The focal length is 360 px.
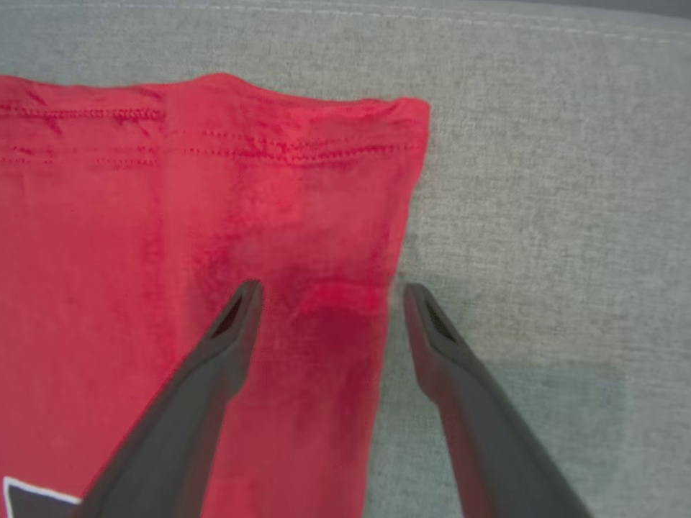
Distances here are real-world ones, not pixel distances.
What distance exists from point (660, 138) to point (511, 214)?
0.06 m

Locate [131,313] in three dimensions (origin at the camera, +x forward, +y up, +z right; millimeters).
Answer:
(126, -21, -80)

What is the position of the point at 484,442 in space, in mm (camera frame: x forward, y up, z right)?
(65, -33, 25)

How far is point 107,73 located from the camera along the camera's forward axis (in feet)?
0.44

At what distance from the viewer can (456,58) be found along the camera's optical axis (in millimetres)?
129

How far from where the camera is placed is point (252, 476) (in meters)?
0.13

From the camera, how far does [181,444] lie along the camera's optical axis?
5.9cm

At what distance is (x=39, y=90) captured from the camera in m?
0.13

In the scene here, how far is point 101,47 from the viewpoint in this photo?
0.445 ft

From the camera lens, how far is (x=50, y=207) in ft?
0.43

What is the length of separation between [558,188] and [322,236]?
8.2 centimetres

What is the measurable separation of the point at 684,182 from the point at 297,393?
0.15 metres

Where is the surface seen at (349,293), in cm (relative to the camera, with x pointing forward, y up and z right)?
(12.8, -1.3, 0.1)

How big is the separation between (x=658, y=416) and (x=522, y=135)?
10.6 cm

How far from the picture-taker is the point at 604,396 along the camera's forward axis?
12.2cm

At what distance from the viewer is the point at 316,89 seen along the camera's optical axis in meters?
0.13

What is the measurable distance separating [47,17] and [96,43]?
2.9cm

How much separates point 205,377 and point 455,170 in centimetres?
10.4
